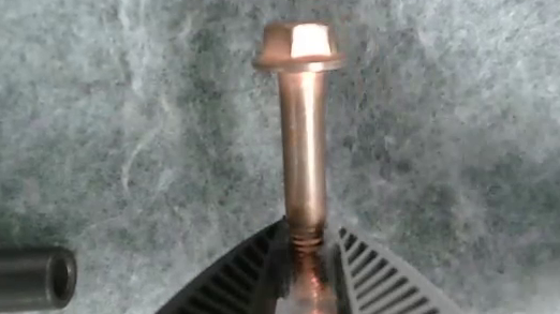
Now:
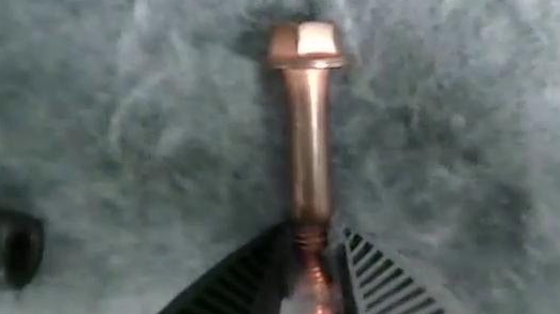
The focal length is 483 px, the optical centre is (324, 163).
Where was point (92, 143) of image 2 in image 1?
[108, 187]
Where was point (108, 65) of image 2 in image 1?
[116, 128]
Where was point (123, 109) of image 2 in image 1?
[131, 159]
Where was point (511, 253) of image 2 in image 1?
[444, 240]
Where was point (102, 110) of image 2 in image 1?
[114, 162]
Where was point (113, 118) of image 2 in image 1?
[123, 167]
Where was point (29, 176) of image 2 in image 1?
[61, 219]
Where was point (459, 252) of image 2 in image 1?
[403, 243]
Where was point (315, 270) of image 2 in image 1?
moved
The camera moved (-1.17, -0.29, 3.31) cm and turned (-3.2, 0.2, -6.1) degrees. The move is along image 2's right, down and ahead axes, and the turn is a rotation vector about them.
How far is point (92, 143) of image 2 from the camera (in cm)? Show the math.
Match in image 1: (108, 187)
Lens distortion: small
With the camera's turn undone = (108, 187) rotated by (3.2, -0.2, 6.1) degrees = (106, 137)
Parallax in x = 106 - 92 = 14 px
Pixels from centre = 106 - 324 = -218 px
Depth = (focal length * move right - pixels from centre * move ahead) / parallax = (483 * (-1.17) - (-218) * 3.31) / 14 = (-565.11 - (-721.58)) / 14 = 156.47 / 14 = 11.2 cm
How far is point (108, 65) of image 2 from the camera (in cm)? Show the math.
Match in image 1: (116, 128)
Lens distortion: small
With the camera's turn undone = (116, 128) rotated by (3.2, -0.2, 6.1) degrees = (119, 78)
Parallax in y = 78 - 65 = 13 px
Pixels from centre = 78 - 163 = -85 px
Depth = (focal length * move down - pixels from centre * move ahead) / parallax = (483 * (-0.29) - (-85) * 3.31) / 13 = (-140.07 - (-281.35)) / 13 = 141.28 / 13 = 10.9 cm
